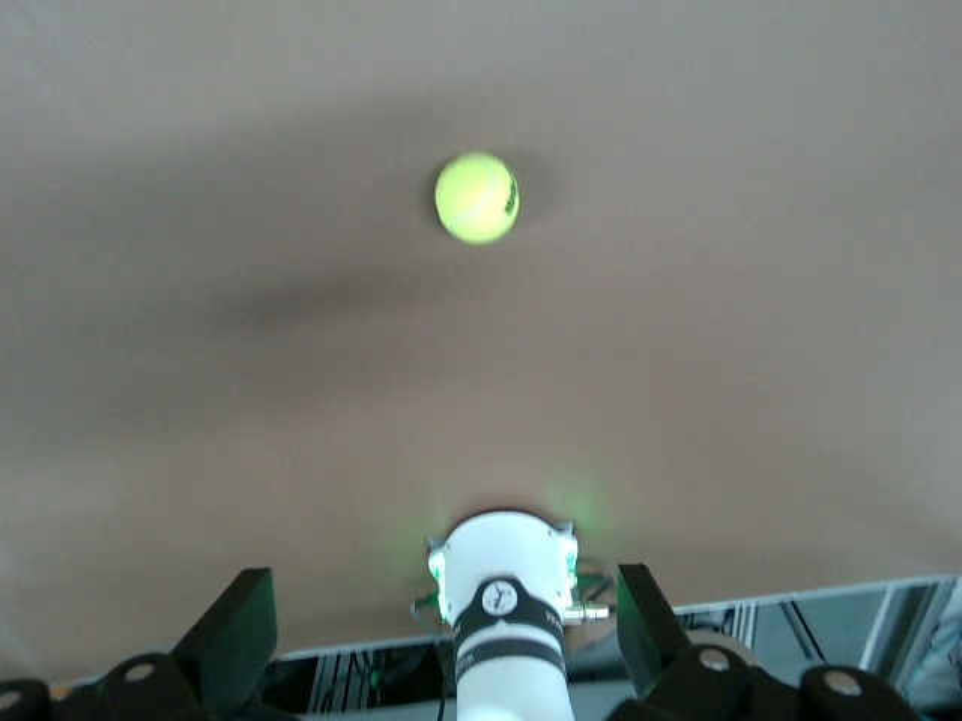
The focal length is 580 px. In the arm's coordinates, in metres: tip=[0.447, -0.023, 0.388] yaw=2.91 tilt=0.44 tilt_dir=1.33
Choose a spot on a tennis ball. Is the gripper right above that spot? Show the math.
Tennis ball: pixel (475, 191)
Going straight down, the gripper lands at: (466, 212)
Error right in the image ≈ 0.008 m
Error up in the image ≈ 0.015 m
Image right, in the arm's axes = (cos(yaw), sin(yaw)) = (cos(2.91), sin(2.91)) = (-0.973, 0.230)
Image up, in the arm's axes = (-sin(yaw), cos(yaw)) = (-0.230, -0.973)
Move = error right * image right + error up * image up = 0.008 * (-0.973, 0.230) + 0.015 * (-0.230, -0.973) = (-0.011, -0.013) m
New position = tip + move = (0.447, -0.023) + (-0.011, -0.013) = (0.436, -0.036) m
Length of the move = sqrt((-0.011)^2 + (-0.013)^2) = 0.017 m
Lined up (within 0.02 m)? 0.017 < 0.02, so yes
